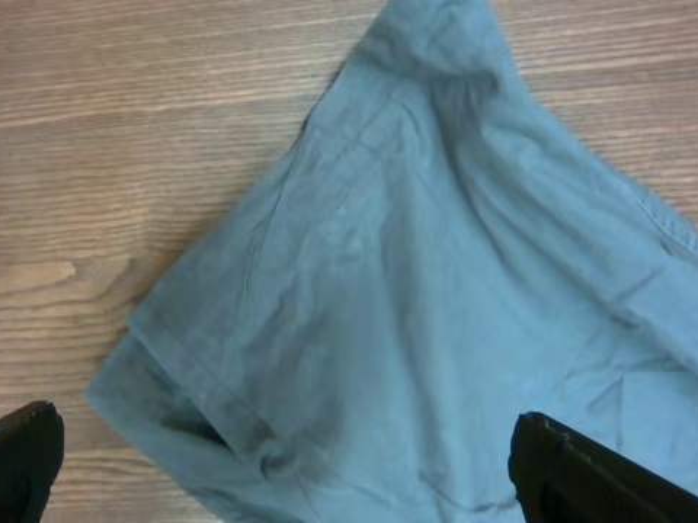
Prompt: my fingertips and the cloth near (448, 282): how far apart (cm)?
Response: 22.1 cm

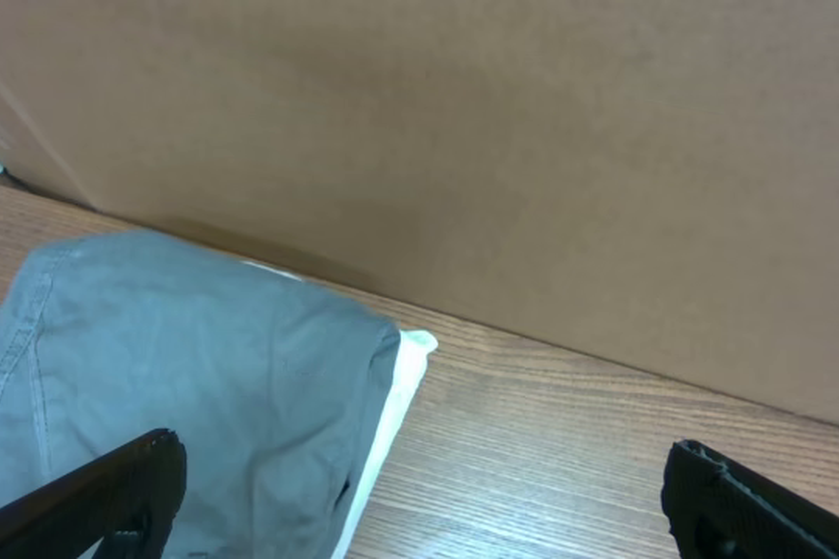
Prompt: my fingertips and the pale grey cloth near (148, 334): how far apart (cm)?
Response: 27.6 cm

